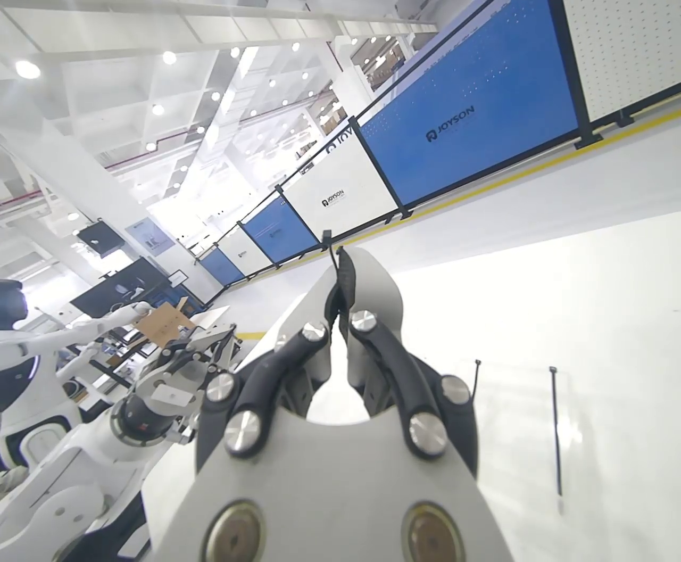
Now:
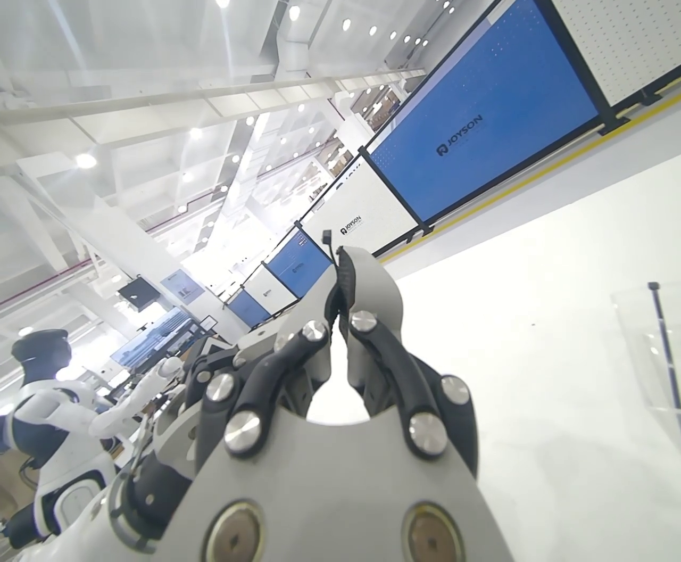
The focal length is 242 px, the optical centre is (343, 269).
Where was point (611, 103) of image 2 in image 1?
[591, 118]
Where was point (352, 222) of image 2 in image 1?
[334, 195]
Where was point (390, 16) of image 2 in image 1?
out of view
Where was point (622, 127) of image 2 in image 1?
[595, 144]
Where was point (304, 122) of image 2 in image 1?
[297, 64]
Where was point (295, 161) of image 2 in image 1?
[284, 110]
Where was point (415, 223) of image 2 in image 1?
[395, 206]
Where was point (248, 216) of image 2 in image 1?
[227, 166]
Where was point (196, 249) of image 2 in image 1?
[166, 195]
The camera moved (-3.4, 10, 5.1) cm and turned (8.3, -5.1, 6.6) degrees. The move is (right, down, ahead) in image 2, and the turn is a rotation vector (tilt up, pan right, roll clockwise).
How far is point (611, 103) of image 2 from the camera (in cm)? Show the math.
Same point in image 1: (591, 118)
Lens distortion: small
With the camera's turn undone = (591, 118) rotated by (-8.3, 5.1, -6.6) degrees = (596, 124)
Shift in y = 124 - 103 = 21 px
Pixels from centre = 124 - 269 = -145 px
Depth = (focal length * move down - pixels from centre * move ahead) / shift = (242 * 10 - (-145) * 5.1) / 21 = (2420 - (-739.5)) / 21 = 3159.5 / 21 = 150.5 cm
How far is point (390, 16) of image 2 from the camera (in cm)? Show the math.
Same point in image 1: out of view, so can't triangulate
Estimated depth: about 778.3 cm
